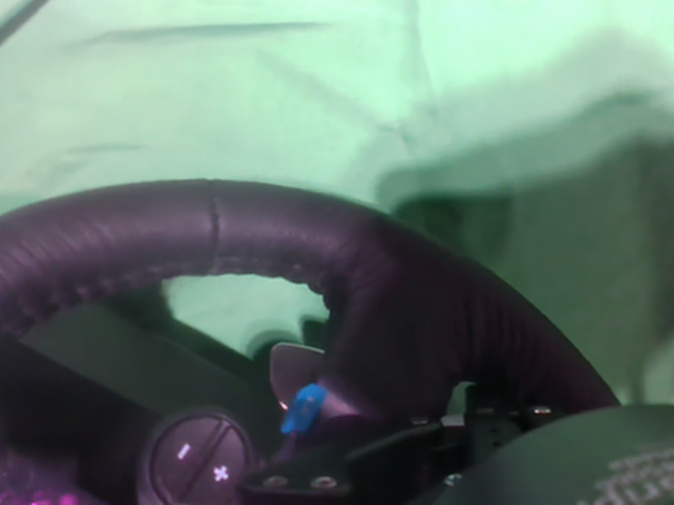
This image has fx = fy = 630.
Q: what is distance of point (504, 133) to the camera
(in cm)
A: around 27.8 centimeters
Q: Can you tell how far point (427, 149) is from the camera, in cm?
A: around 28.4 centimeters
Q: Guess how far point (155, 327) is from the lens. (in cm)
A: around 32.3 centimeters
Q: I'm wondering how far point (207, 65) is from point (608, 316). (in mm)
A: around 217 millimeters
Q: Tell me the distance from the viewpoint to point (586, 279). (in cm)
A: around 28.8 centimeters
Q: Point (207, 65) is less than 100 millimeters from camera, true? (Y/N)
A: N
